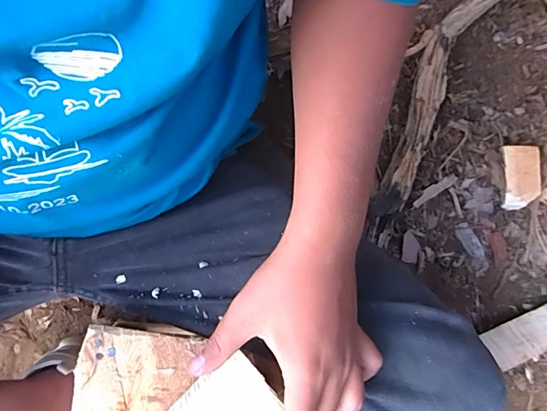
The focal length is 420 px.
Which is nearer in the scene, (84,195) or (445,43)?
(84,195)

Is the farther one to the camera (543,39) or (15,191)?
(543,39)

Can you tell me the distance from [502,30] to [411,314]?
517mm

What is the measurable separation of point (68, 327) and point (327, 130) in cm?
42.9

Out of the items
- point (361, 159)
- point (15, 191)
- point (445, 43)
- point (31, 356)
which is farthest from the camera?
point (445, 43)

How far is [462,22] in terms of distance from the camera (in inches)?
24.55

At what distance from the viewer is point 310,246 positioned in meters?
0.28

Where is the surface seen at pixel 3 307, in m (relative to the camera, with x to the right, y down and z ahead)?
(-0.236, 0.090, 0.340)

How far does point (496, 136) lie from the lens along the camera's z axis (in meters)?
0.66

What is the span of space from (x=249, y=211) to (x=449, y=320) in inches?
7.78

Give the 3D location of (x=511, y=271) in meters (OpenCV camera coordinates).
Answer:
(0.340, 0.101, 0.637)

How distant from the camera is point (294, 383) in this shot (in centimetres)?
27.2

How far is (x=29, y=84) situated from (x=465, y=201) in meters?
0.59

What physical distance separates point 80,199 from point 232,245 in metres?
0.14

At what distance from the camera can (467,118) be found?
651mm

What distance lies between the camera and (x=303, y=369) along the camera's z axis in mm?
270

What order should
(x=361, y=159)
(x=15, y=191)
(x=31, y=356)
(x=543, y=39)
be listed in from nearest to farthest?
(x=15, y=191), (x=361, y=159), (x=31, y=356), (x=543, y=39)

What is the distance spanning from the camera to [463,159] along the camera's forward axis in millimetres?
640

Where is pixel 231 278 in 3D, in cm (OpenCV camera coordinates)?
(-3.8, 6.5, 36.1)

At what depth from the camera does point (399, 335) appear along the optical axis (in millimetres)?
355

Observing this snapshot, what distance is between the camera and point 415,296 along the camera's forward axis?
0.38 metres

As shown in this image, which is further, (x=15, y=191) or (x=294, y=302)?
(x=294, y=302)

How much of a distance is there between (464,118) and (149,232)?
50.1 centimetres
